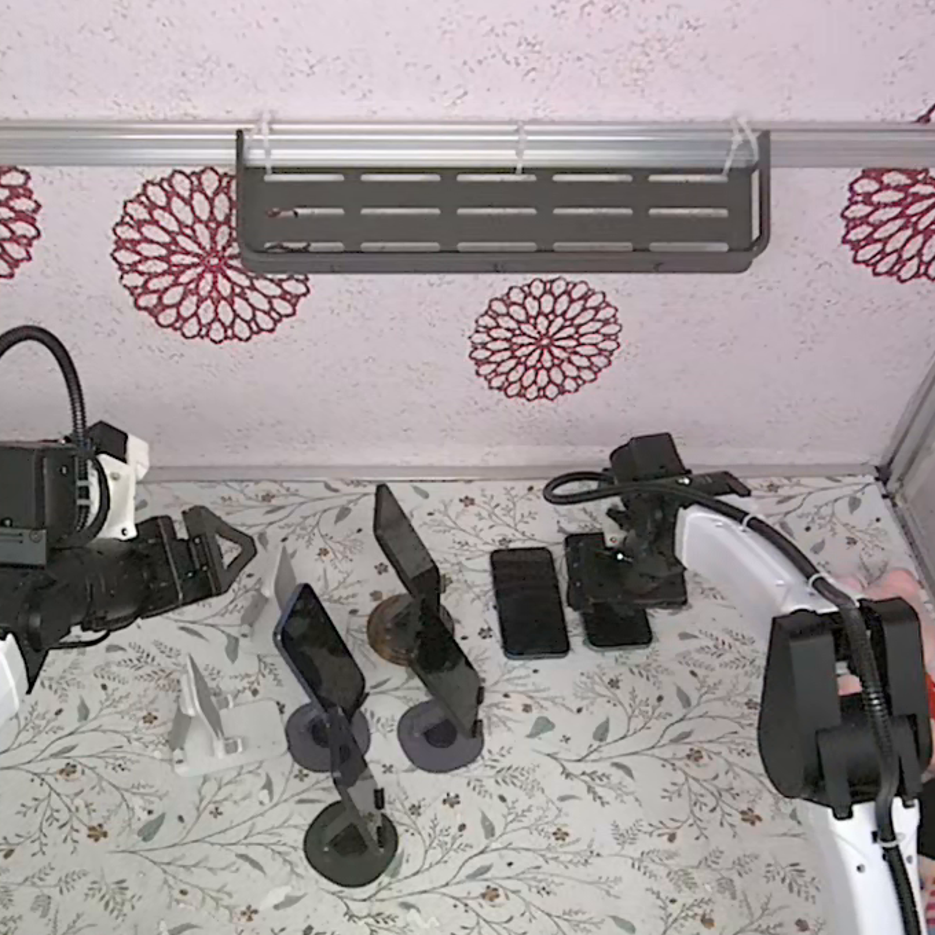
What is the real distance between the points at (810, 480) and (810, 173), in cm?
38.9
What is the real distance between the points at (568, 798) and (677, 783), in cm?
10.7
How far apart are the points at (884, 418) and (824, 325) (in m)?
0.180
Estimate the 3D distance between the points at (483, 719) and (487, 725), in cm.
0.9
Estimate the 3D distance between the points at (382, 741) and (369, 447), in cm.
41.1
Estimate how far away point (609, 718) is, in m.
1.027
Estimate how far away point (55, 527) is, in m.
0.656
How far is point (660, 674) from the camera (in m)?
1.064
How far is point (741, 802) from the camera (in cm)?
96.7
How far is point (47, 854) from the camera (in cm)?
93.5
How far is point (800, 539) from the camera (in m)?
1.181
